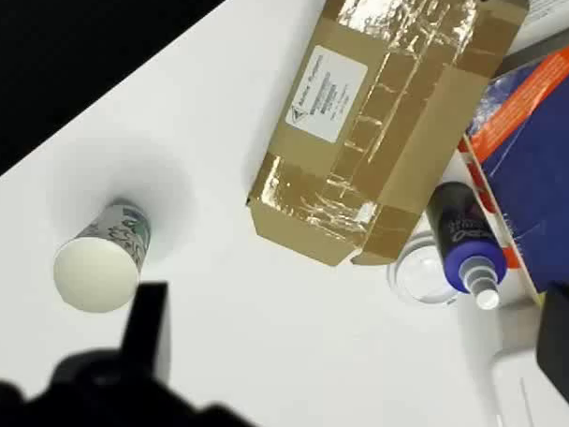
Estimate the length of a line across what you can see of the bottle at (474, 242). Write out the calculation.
Real size: about 4.9 cm
Opposite edges: (442, 259), (492, 233)
Apparent size = sqrt((492 - 442)^2 + (259 - 233)^2) = 56 px
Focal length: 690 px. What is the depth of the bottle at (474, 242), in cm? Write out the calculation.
Distance from the camera = focal length * real size / apparent size = 690 * 4.9 / 56 = 60.4 cm
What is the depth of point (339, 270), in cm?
74.7
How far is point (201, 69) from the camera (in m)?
0.672
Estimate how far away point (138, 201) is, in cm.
74.3
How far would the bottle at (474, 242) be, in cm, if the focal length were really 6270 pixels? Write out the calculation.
Distance from the camera = focal length * real size / apparent size = 6270 * 4.9 / 56 = 548.6 cm
